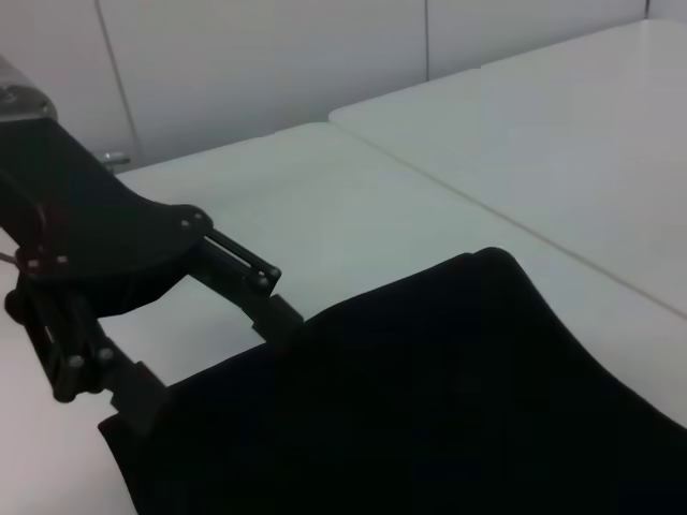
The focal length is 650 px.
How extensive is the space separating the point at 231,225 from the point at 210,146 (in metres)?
0.259

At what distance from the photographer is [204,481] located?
334mm

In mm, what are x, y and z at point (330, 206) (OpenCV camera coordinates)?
(-18, -48, 586)

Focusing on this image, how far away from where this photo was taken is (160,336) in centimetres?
44.4

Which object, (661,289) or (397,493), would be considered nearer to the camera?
(397,493)

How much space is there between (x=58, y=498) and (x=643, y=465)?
0.963ft

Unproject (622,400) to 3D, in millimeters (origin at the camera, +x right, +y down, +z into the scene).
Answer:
(147, 76, 355)

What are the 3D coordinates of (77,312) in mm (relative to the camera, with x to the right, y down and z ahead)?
(-110, 22, 266)

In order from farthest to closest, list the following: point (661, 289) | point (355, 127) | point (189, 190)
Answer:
1. point (355, 127)
2. point (189, 190)
3. point (661, 289)

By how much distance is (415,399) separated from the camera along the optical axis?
0.362m

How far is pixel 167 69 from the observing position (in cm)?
73.6

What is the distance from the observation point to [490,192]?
57.8cm

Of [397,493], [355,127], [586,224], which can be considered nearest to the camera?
[397,493]

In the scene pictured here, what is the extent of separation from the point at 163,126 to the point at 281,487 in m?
0.542

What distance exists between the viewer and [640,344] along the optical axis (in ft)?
1.285

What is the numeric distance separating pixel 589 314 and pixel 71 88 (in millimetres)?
575

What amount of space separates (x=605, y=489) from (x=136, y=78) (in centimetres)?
62.9

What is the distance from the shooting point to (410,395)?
0.365 m

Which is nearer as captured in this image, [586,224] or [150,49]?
[586,224]

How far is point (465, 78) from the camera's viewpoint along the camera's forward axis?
851 mm

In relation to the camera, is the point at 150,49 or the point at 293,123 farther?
the point at 293,123

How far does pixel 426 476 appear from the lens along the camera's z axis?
328mm

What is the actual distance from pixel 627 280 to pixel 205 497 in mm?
306
